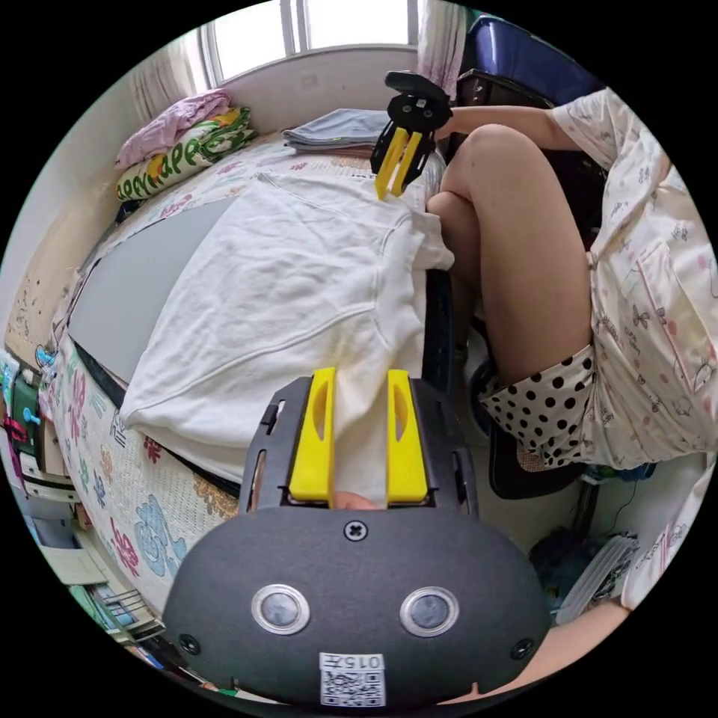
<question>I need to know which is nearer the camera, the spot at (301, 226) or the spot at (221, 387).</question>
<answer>the spot at (221, 387)</answer>
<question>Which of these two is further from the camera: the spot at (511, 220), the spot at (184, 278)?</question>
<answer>the spot at (184, 278)</answer>
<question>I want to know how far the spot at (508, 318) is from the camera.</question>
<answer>29.8 cm</answer>
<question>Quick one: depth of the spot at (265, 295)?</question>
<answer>26.7 cm</answer>
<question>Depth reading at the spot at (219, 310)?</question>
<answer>26.6 cm</answer>
